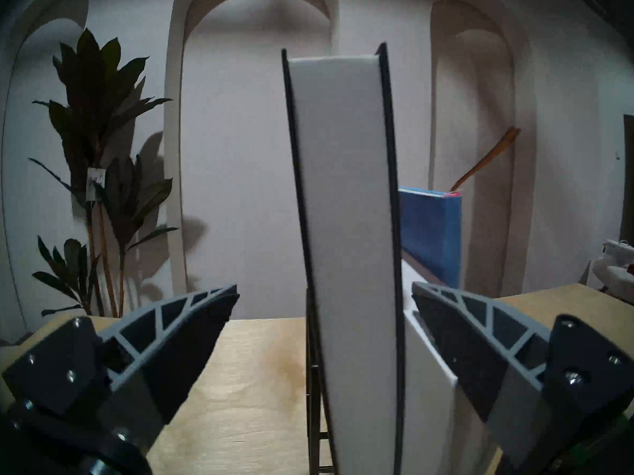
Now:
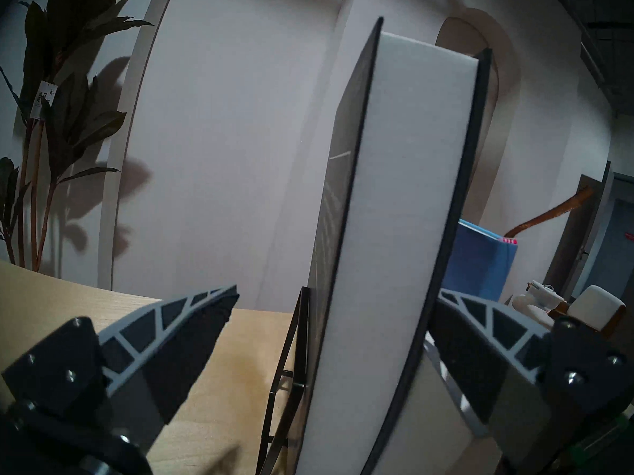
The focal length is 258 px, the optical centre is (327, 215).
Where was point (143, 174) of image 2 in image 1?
[201, 227]
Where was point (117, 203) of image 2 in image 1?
[183, 257]
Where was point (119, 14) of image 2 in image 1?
[141, 97]
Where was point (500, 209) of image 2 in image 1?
[551, 174]
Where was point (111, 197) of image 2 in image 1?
[177, 253]
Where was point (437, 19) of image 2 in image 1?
[424, 8]
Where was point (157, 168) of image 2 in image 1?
[211, 220]
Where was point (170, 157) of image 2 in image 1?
[220, 207]
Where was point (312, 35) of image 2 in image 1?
hidden
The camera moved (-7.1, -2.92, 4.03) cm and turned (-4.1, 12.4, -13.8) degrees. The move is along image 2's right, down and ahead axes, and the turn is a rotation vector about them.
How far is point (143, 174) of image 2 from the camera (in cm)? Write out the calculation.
Match in image 1: (201, 227)
Lens distortion: too large to triangulate
Estimated depth ≈ 113.6 cm
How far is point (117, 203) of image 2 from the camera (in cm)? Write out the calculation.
Match in image 1: (183, 257)
Lens distortion: too large to triangulate
Estimated depth ≈ 109.7 cm
